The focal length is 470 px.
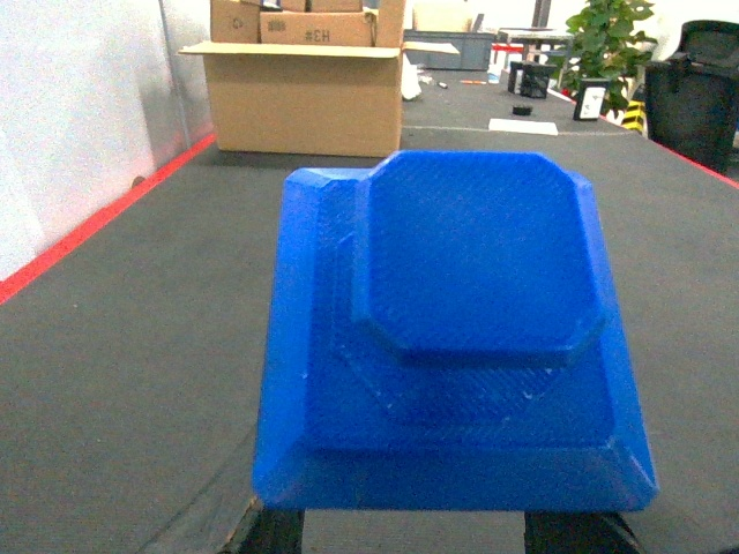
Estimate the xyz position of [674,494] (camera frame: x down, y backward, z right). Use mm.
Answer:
(167, -376, 239)

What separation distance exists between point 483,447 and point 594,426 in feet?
0.049

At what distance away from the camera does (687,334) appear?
0.564m

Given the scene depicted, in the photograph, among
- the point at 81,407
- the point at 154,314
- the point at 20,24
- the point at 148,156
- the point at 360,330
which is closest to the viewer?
the point at 360,330

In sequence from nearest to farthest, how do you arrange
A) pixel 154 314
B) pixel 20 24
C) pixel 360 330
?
pixel 360 330 → pixel 154 314 → pixel 20 24

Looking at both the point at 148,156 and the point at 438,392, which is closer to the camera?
the point at 438,392

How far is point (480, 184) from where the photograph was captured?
0.066 m

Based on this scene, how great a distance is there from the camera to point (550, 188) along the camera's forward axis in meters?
0.067

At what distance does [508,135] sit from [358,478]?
4.875ft

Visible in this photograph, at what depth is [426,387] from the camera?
2.41 inches

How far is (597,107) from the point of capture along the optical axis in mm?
1584

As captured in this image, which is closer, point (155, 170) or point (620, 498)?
point (620, 498)

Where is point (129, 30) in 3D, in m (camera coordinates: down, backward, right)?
(-0.524, -0.937, -0.505)

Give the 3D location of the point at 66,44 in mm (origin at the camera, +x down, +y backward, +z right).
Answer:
(-405, -766, -517)

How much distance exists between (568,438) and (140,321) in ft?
1.959

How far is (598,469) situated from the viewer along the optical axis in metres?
0.062

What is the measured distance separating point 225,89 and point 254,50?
0.160 meters

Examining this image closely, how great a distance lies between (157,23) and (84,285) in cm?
72.2

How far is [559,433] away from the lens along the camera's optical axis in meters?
0.061

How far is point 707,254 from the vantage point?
759mm

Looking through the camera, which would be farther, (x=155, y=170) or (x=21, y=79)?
(x=155, y=170)

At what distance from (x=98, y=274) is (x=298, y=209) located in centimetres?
70.6

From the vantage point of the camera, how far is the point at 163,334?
54.5 centimetres
